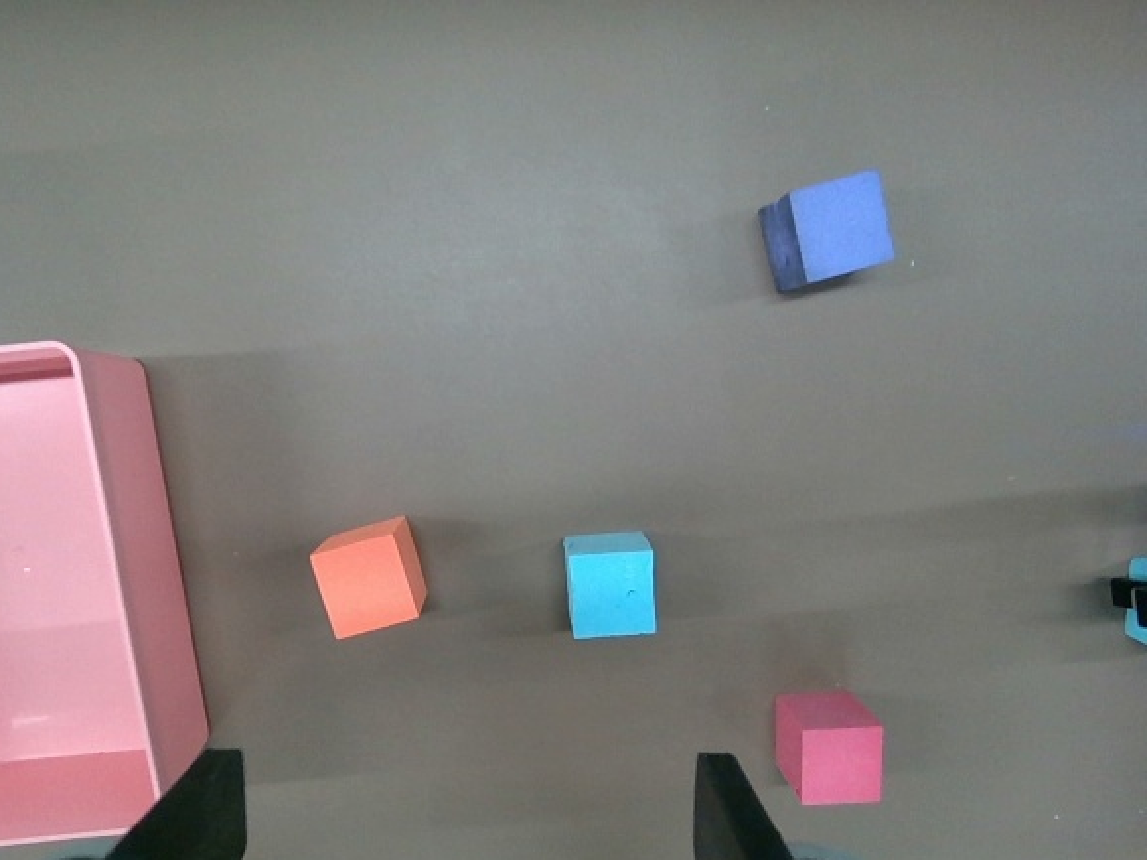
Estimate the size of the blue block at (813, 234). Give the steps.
Real size ~ 7.8 cm
Edge pixels: (767, 248), (888, 213)
Apparent size = sqrt((888 - 767)**2 + (248 - 213)**2) = 126 px
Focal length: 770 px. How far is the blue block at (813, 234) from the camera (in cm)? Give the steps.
Depth = focal length * real size / apparent size = 770 * 7.8 / 126 = 47.7 cm
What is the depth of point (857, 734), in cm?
54.3
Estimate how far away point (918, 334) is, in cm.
55.3
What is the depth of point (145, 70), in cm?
52.1
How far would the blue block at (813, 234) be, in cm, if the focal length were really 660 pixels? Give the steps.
Depth = focal length * real size / apparent size = 660 * 7.8 / 126 = 40.9 cm
